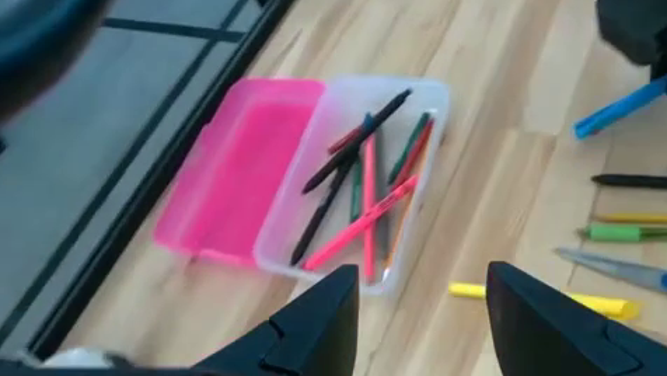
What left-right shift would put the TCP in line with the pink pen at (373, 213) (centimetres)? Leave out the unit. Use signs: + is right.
-2.1

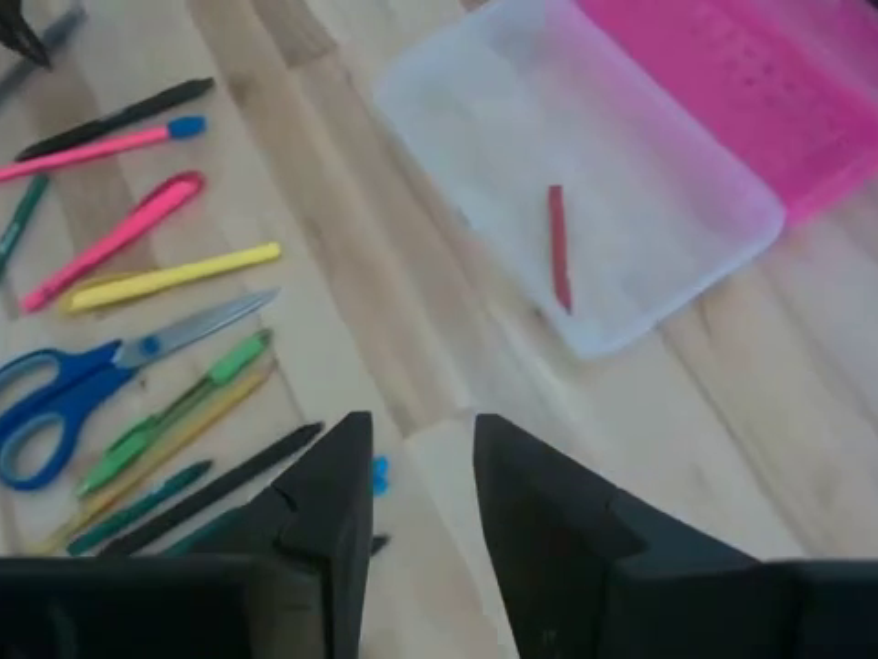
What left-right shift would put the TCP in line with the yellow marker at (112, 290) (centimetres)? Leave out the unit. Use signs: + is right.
-16.5

